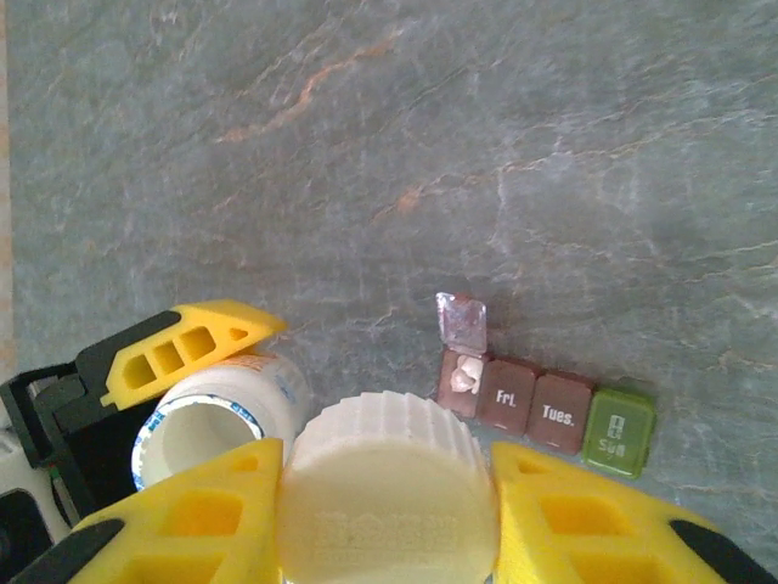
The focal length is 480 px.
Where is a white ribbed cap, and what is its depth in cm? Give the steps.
Pixel: (387, 495)
Opposite edges: (282, 487), (491, 487)
Span in the image = 491 − 282 = 209 px
True span ≈ 3.4 cm
Distance from the camera = focal length × true span / span in the image = 480 × 3.4 / 209 = 7.8 cm
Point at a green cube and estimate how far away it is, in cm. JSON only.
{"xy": [623, 416], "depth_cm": 23.2}
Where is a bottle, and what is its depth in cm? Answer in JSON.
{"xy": [247, 398], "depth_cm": 13.0}
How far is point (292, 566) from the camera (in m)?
0.076
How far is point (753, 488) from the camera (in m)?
0.228
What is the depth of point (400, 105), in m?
0.302
